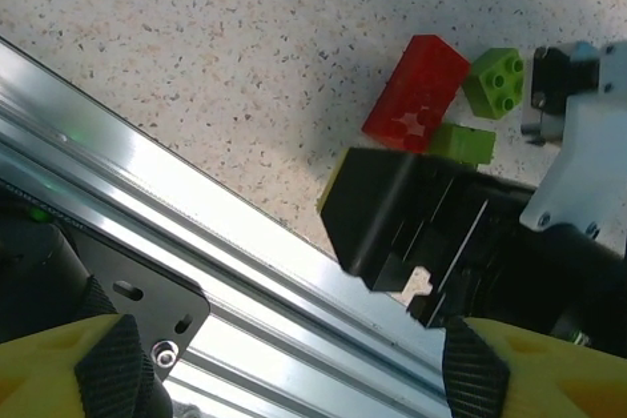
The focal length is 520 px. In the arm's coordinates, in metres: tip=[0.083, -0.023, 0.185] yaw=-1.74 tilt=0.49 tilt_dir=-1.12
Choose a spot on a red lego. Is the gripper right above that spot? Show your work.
Red lego: pixel (416, 91)
Going straight down, the gripper lands at: (150, 155)
Error right in the image ≈ 0.139 m
Error up in the image ≈ 0.030 m
Image right, in the arm's axes = (cos(yaw), sin(yaw)) = (cos(-1.74), sin(-1.74)) = (-0.168, -0.986)
Image up, in the arm's axes = (-sin(yaw), cos(yaw)) = (0.986, -0.168)
Move = error right * image right + error up * image up = 0.139 * (-0.168, -0.986) + 0.030 * (0.986, -0.168) = (0.006, -0.142) m
Target = tip + move = (0.083, -0.023) + (0.006, -0.142) = (0.089, -0.165) m
Length of the move = sqrt(0.006^2 + (-0.142)^2) = 0.142 m
Lined up (within 0.02 m)? 0.142 >= 0.02, so no
